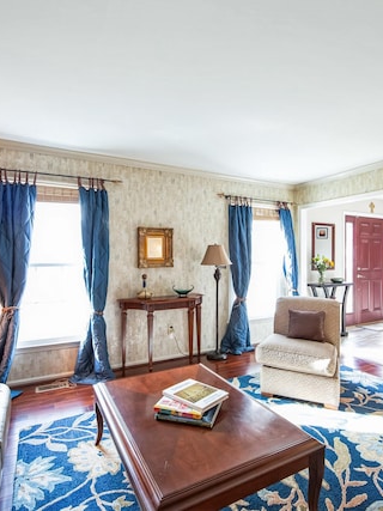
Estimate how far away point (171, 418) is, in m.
1.720
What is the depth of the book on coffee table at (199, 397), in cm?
187.5
